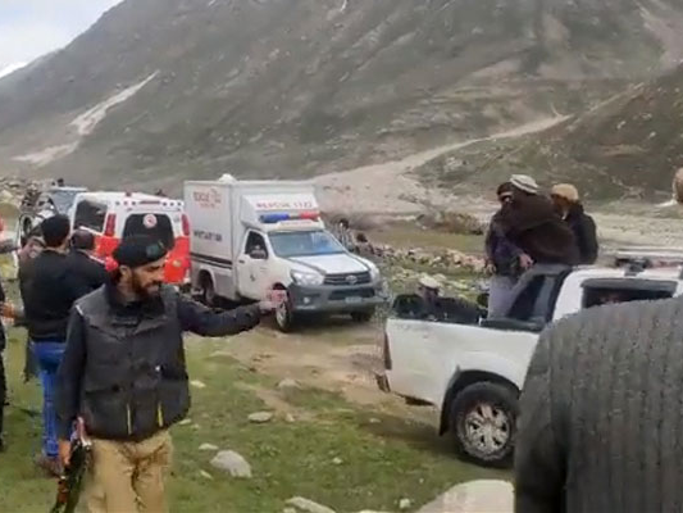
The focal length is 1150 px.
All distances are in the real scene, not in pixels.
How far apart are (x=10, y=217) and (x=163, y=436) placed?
129 feet

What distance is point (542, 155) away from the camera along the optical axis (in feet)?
187

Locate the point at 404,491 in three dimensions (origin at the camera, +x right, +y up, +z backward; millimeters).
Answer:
(456, -1709, -8354)

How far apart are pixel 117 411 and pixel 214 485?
3.20 metres

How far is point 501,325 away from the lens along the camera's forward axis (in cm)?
909

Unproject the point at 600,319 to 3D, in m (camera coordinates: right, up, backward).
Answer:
(0.48, -0.12, -2.12)

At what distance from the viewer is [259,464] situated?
8794 mm

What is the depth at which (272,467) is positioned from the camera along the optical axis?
876 centimetres

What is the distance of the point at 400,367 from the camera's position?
9660 mm

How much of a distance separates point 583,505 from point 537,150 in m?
57.2

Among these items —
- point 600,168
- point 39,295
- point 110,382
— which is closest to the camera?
point 110,382

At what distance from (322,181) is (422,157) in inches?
441

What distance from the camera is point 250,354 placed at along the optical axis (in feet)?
48.1

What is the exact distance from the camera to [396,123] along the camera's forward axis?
78338 mm

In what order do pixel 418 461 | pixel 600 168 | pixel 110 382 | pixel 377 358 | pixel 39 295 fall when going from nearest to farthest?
pixel 110 382 < pixel 39 295 < pixel 418 461 < pixel 377 358 < pixel 600 168

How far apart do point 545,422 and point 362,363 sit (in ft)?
40.3

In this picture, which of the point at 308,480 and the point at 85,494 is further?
the point at 308,480

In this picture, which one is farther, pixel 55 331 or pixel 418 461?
pixel 418 461

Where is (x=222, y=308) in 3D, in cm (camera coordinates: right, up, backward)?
(-197, -86, -1895)

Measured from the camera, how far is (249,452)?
917 cm

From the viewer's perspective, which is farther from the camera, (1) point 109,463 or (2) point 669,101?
(2) point 669,101

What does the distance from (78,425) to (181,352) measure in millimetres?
566

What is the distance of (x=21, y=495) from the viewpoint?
24.8 feet
